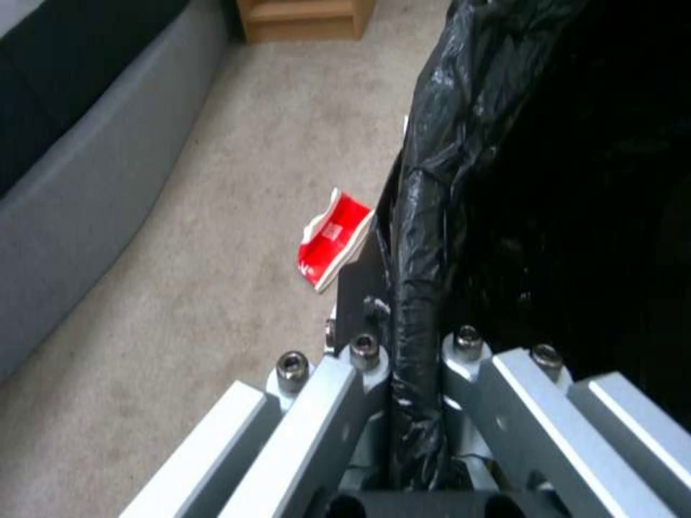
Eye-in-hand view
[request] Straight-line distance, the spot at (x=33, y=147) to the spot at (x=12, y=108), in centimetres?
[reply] 4.8 centimetres
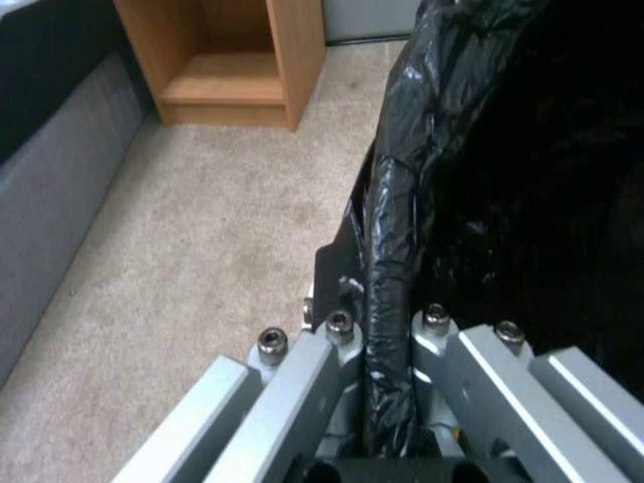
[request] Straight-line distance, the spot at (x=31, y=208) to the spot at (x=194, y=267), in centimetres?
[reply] 28.9 centimetres
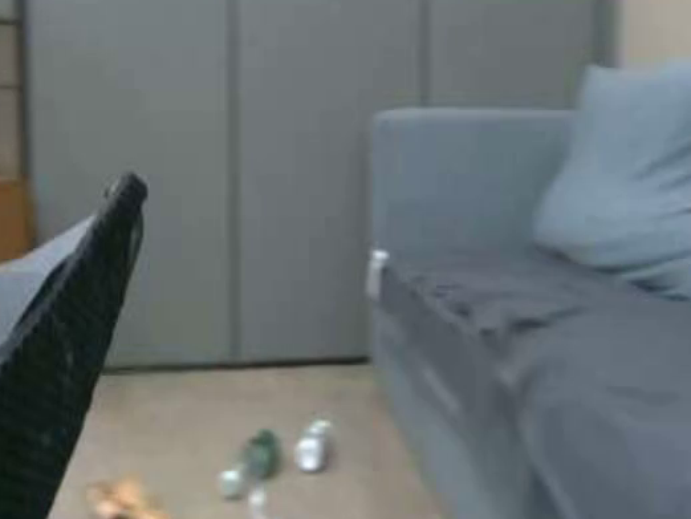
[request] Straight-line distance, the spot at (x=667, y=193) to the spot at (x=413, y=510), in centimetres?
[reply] 65.0 centimetres
